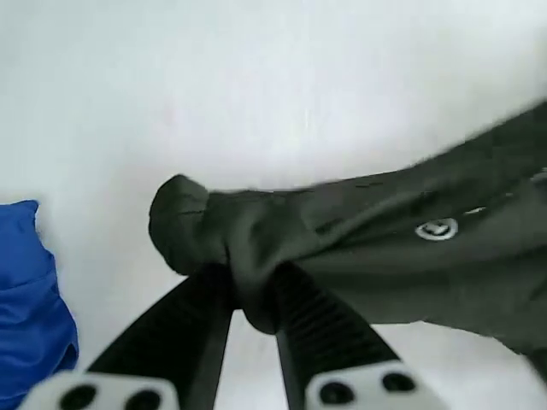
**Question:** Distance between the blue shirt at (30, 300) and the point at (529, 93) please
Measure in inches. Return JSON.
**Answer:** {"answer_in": 14}

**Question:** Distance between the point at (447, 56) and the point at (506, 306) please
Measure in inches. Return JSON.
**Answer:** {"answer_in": 7}

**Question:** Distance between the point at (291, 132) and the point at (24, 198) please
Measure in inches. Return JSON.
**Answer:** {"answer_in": 9}

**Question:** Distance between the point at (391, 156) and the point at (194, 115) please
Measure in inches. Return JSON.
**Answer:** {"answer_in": 6}

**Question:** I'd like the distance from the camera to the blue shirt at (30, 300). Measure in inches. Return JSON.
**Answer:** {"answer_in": 10}

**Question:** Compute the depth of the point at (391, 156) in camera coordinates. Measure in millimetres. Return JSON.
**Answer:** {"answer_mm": 257}

